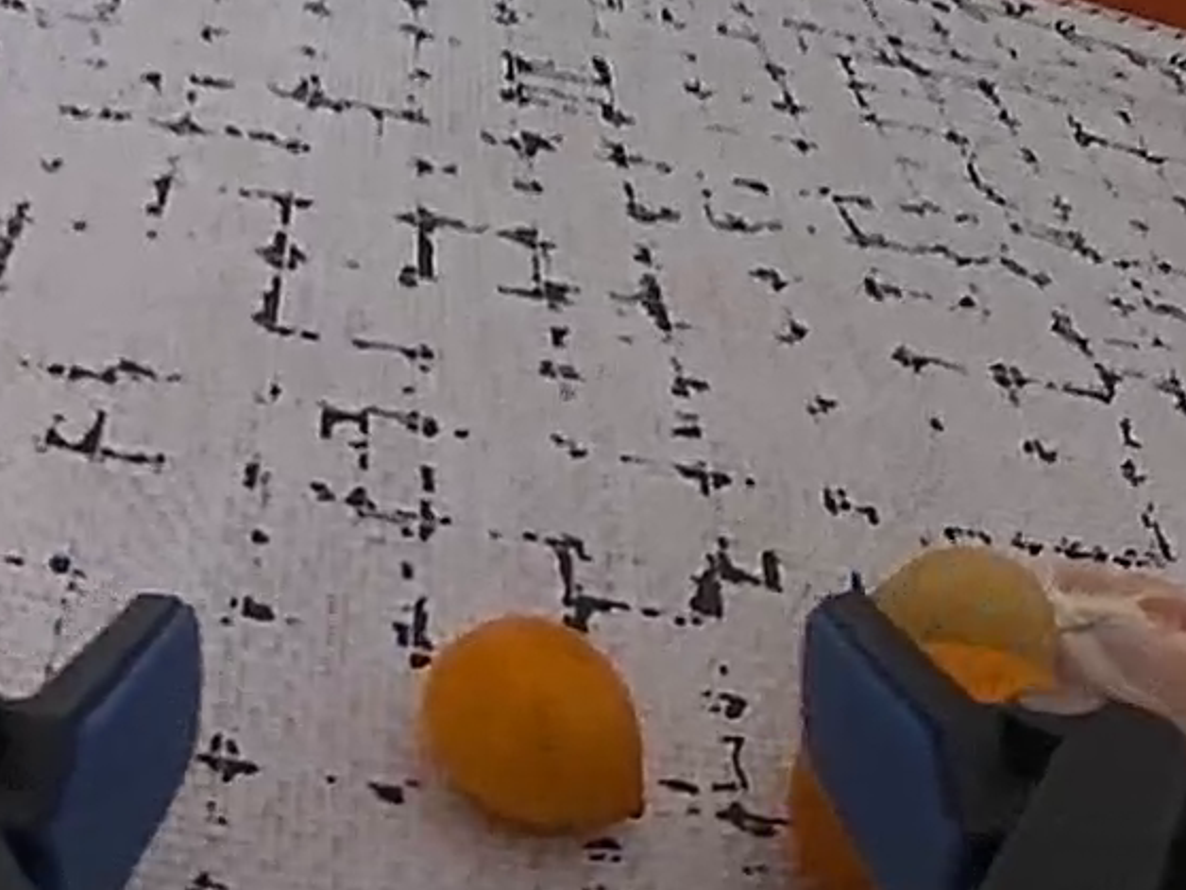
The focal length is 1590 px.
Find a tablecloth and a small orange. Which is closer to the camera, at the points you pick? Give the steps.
Tablecloth: at (311, 194), depth ~ 27.7 cm
Small orange: at (530, 723), depth ~ 17.1 cm
Comparison: 17.1 < 27.7
Answer: small orange
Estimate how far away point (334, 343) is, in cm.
24.0
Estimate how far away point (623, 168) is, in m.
0.317
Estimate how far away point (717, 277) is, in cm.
28.6
